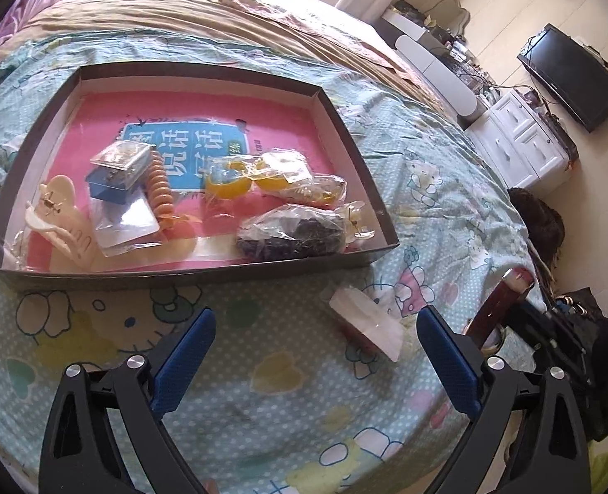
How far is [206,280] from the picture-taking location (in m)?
0.145

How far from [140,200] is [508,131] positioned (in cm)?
162.3

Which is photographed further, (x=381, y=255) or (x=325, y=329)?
(x=381, y=255)

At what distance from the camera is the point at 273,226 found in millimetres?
158

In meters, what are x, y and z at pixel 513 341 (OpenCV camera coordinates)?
(0.340, 0.158, 0.290)

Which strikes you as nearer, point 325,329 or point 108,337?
point 108,337

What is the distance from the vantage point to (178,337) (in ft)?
0.276

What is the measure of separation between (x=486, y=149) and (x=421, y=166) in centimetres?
123.9

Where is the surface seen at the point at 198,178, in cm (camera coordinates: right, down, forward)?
(-8.5, -5.4, 18.6)

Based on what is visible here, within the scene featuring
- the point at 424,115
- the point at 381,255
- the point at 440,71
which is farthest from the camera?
the point at 440,71

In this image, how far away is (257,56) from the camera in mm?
334

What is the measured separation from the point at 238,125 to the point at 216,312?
0.183 metres

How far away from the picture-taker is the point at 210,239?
0.169 meters

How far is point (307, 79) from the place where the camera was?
353 mm

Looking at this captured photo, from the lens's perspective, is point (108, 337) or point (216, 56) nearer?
point (108, 337)

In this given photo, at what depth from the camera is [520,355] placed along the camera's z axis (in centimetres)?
28.5

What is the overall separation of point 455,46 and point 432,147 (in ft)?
6.767

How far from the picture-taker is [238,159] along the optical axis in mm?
187

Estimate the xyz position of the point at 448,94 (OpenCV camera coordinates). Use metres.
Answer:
(0.965, -1.027, 1.288)

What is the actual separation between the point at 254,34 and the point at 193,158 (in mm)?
411

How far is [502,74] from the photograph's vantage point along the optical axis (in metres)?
1.120

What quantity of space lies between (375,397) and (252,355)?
99 mm

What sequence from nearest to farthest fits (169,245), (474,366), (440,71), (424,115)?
1. (474,366)
2. (169,245)
3. (424,115)
4. (440,71)
